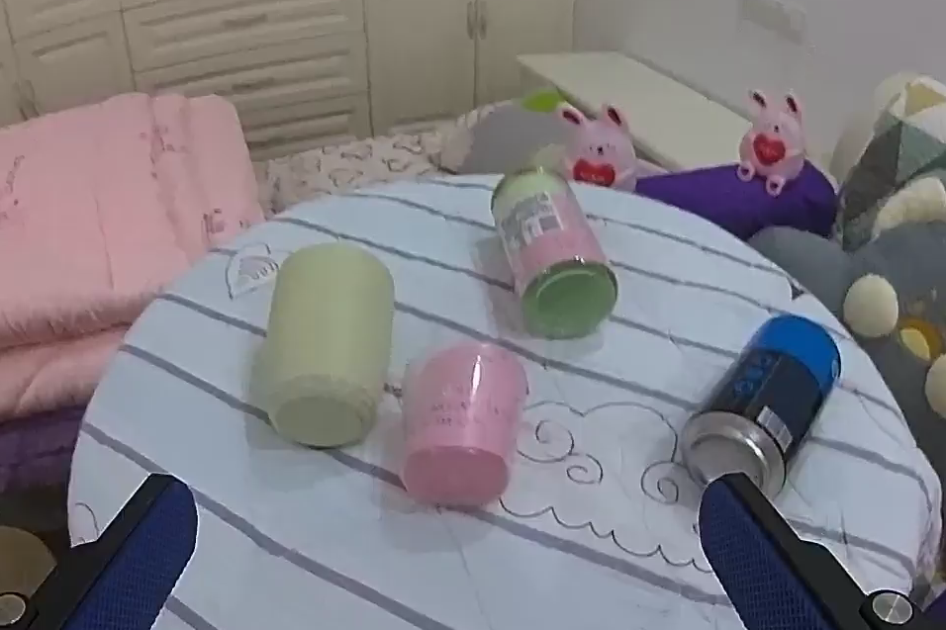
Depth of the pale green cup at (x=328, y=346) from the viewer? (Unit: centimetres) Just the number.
32.6

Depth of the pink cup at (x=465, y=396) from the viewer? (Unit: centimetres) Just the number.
30.0

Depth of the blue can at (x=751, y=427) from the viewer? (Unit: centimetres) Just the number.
27.2

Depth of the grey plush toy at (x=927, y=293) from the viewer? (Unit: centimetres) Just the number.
65.3

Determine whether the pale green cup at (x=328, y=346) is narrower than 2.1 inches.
Nope.

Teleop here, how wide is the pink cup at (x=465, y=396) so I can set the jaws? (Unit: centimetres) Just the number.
5.7

